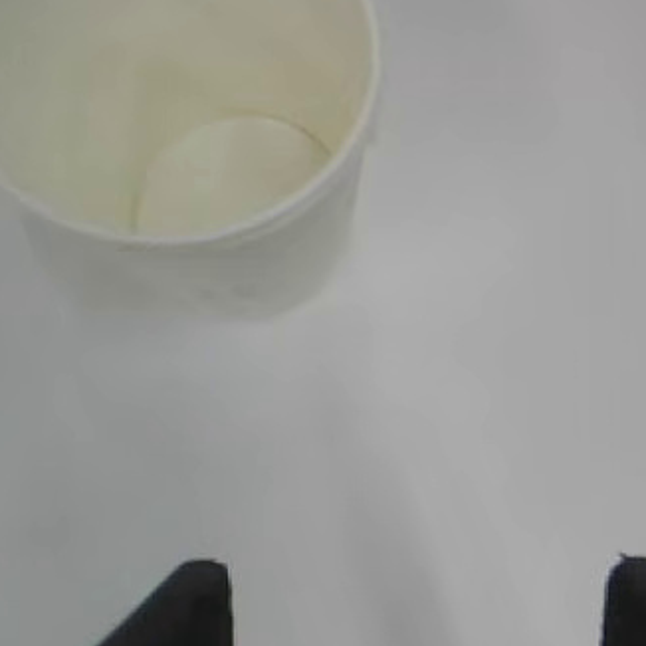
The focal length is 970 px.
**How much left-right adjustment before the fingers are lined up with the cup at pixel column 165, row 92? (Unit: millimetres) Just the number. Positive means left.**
57

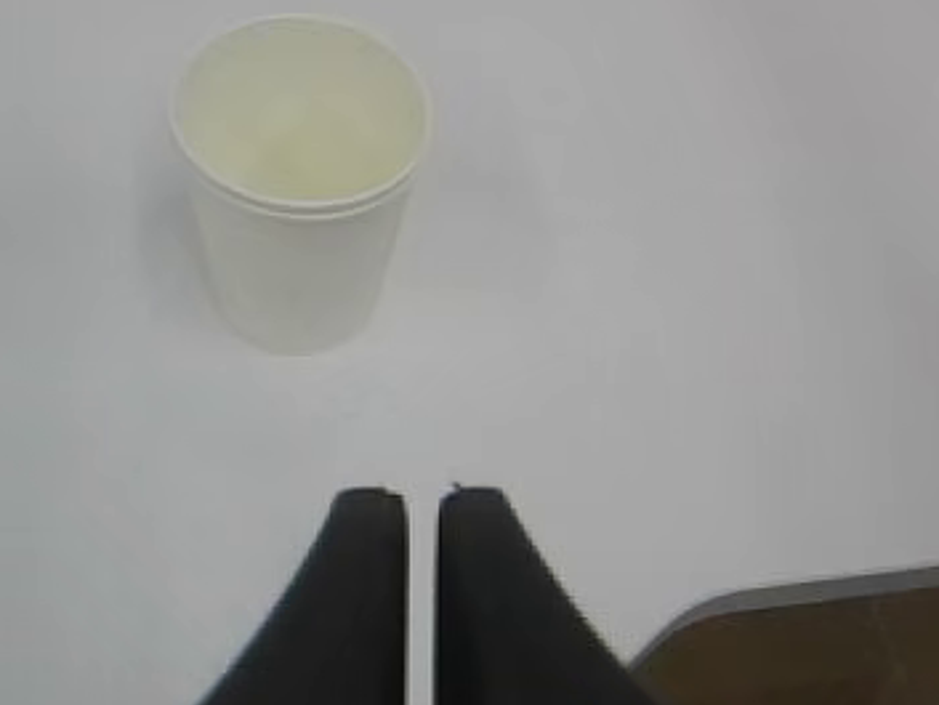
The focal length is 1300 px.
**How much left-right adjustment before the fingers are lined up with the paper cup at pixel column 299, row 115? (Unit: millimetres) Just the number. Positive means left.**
34

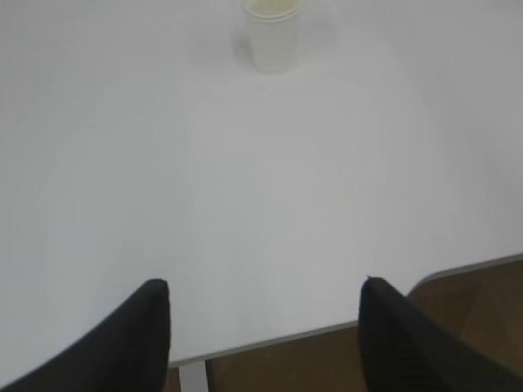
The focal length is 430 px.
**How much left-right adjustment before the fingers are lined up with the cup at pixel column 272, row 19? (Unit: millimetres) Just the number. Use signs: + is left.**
-12

